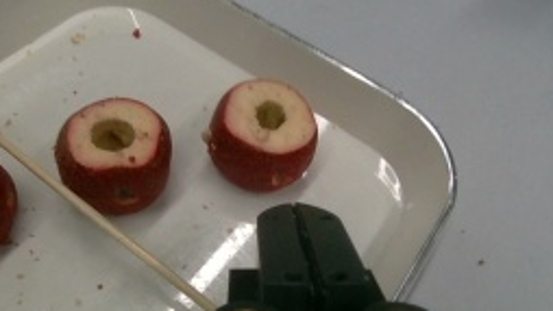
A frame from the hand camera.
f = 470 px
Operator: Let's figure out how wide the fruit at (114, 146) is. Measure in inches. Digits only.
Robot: 1.1
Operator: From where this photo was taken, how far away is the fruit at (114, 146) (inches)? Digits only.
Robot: 4.9
